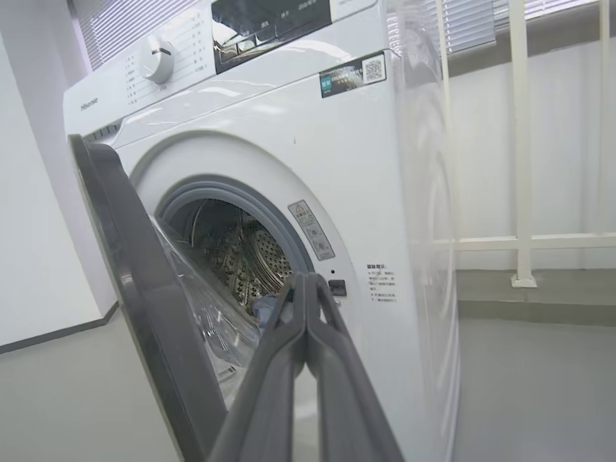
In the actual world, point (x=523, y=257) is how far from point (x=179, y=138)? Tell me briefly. Somewhere around 1.038 metres.
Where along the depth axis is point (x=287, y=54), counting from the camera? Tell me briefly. Roughly 0.311 metres from the viewpoint.
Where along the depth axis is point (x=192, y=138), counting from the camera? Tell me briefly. Somewhere near 0.399 metres.
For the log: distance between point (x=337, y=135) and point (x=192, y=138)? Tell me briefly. It's about 0.201 metres.
